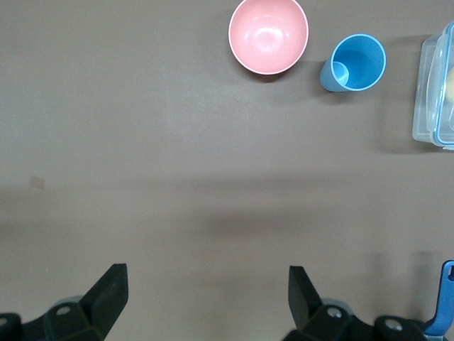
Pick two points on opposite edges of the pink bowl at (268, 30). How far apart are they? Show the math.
True span ≈ 13.6 cm
Edges: (229, 37), (307, 37)
Apparent span = 307 − 229 = 78 px
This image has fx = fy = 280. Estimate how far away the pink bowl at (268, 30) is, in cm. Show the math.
Depth = focal length × true span / apparent span = 280 × 13.6 / 78 = 48.8 cm
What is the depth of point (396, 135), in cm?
53.7
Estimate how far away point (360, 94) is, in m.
0.529
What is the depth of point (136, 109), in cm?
54.4
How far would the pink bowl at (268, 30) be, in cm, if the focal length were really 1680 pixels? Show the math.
Depth = focal length × true span / apparent span = 1680 × 13.6 / 78 = 292.9 cm
